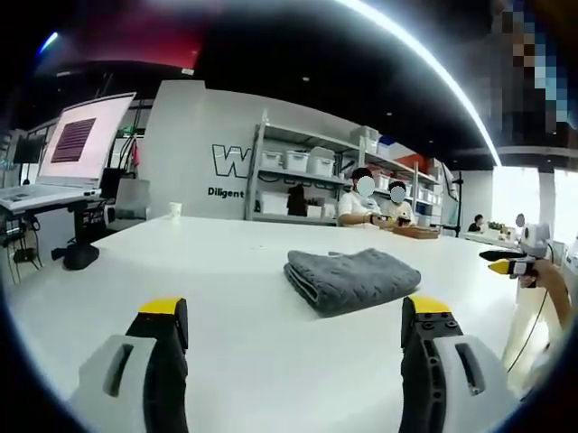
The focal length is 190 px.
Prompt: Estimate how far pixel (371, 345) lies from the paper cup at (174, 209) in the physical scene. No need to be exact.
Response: Best guess: 94 cm.

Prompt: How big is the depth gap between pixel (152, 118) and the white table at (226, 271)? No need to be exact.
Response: Around 184 cm, I think.

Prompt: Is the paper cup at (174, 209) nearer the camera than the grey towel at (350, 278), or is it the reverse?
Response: The grey towel, by the look of it.

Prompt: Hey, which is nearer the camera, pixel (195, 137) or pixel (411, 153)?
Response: Pixel (195, 137) is closer to the camera.

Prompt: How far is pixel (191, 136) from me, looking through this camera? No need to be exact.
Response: Its depth is about 254 cm.

